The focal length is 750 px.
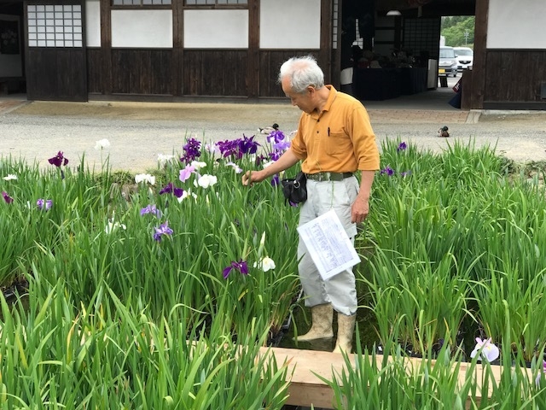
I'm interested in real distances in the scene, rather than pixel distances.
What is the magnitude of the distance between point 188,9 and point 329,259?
1056 centimetres

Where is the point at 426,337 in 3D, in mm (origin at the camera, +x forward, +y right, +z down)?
(2691, 556, 479)

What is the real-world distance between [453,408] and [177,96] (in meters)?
11.7

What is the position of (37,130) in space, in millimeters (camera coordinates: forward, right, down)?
(9484, -3003, -950)

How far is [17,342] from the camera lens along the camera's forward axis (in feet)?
6.42

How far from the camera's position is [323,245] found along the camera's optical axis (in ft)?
8.86

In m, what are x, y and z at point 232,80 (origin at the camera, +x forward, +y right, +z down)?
(12.72, -0.69, -2.12)

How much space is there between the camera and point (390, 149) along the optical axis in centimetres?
509

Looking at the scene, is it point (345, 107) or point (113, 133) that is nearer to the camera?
point (345, 107)

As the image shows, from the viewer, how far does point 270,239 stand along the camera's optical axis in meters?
3.10

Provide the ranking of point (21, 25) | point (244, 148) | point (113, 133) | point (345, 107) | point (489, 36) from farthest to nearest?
point (21, 25) > point (489, 36) > point (113, 133) > point (244, 148) > point (345, 107)

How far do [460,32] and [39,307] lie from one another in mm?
74887

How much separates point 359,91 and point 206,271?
1272cm

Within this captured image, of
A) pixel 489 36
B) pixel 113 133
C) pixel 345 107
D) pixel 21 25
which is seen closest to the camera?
pixel 345 107

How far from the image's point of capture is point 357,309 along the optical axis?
3.36 meters

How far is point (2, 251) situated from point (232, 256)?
107 cm

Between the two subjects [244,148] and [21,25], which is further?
[21,25]

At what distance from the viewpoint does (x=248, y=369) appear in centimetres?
201

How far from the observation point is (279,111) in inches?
469

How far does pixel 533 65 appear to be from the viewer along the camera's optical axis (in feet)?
37.0

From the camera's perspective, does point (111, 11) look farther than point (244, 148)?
Yes

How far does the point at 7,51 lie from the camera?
17.5 metres

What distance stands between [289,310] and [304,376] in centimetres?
64
